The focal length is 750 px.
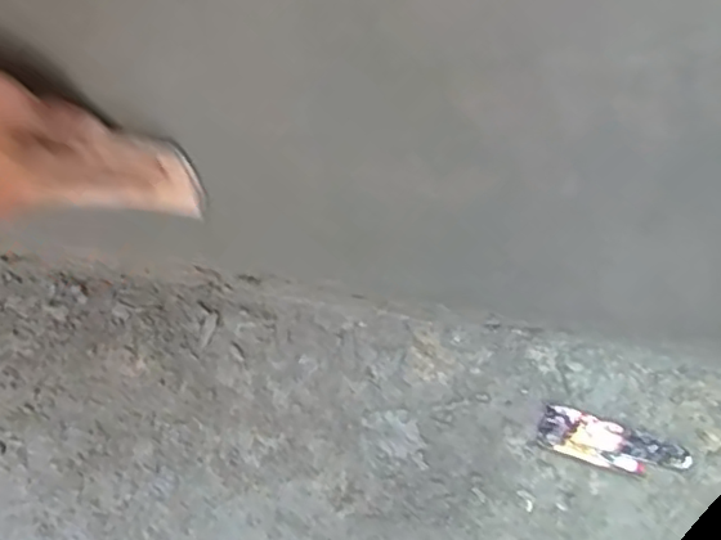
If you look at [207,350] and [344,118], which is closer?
[344,118]

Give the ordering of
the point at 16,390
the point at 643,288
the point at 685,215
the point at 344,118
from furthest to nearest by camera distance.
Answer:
the point at 16,390, the point at 643,288, the point at 685,215, the point at 344,118

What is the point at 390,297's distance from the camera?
584 millimetres

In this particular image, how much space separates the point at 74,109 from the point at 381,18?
18.0 cm

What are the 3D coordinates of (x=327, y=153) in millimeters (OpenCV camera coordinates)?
(-18, -65, 415)

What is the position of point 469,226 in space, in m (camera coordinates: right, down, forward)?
(0.067, -0.026, 0.460)

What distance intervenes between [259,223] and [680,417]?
1.181 ft

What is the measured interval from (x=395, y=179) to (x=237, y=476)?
26.6cm

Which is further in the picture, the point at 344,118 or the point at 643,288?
the point at 643,288

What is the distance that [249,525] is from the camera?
1.769 feet

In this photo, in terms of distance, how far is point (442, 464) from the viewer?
0.564 m

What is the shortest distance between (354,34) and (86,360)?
1.209 feet

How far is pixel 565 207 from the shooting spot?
17.13 inches

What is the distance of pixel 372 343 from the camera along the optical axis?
1.972 feet

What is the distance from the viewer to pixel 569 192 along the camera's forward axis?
0.420 metres

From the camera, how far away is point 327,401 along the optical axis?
0.578 metres

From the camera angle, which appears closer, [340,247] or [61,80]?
[61,80]

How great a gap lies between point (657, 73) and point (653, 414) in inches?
13.47

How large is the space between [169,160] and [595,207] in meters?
0.251

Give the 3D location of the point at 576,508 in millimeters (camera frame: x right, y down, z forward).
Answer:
(160, 177, 554)

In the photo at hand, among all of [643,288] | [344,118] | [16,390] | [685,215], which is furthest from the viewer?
[16,390]

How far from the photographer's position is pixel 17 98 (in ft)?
1.167

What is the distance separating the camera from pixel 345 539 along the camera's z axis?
53.8cm
